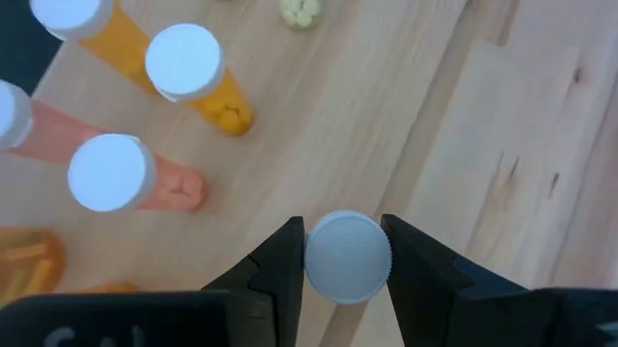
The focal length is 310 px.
Operator: Taking depth into account, what's the distance between pixel (305,326) and the medicine bottle near (348,257)? [centimeters]
Robot: ~8.1 cm
Operator: In this picture, how far from the camera is the medicine bottle near (348,257)? [centimeters]
Robot: ~9.0 cm
Operator: Report the point-to-point distance between pixel (139,170) and pixel (124,229). [centimeters]
Robot: ~8.0 cm
Operator: Pixel (518,125) vs pixel (139,170): how much deeper into the scene is the first? [centimeters]
Robot: ~10.8 cm
